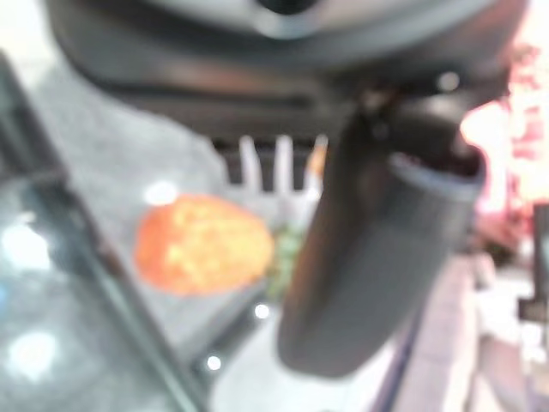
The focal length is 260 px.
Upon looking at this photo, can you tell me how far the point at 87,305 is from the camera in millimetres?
204

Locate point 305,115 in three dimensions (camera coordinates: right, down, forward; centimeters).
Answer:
(0.4, -2.3, 6.0)

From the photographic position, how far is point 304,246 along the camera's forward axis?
0.073 metres

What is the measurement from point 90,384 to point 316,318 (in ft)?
0.791

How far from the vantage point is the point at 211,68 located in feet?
0.142

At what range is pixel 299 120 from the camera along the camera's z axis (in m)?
0.064

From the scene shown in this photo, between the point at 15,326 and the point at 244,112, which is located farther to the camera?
the point at 15,326

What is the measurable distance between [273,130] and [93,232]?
0.661ft

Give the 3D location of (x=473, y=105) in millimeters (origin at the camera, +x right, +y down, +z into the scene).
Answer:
(37, -22, 51)

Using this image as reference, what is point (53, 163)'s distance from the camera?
0.615ft

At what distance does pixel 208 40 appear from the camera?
0.040 metres

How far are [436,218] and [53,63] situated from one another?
10.59 inches

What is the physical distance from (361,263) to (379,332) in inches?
0.99

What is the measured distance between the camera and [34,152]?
0.586 feet

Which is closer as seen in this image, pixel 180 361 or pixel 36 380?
pixel 36 380

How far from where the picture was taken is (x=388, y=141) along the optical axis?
0.052 metres

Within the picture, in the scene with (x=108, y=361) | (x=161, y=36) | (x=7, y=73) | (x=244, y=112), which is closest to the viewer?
(x=161, y=36)

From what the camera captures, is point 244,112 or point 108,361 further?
point 108,361

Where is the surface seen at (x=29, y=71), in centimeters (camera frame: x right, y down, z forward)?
(-18.1, -10.1, 17.9)

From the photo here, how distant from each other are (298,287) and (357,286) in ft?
0.060

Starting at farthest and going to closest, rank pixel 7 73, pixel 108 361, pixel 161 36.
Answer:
pixel 108 361 > pixel 7 73 > pixel 161 36

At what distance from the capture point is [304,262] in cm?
7.3

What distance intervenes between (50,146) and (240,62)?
221 millimetres
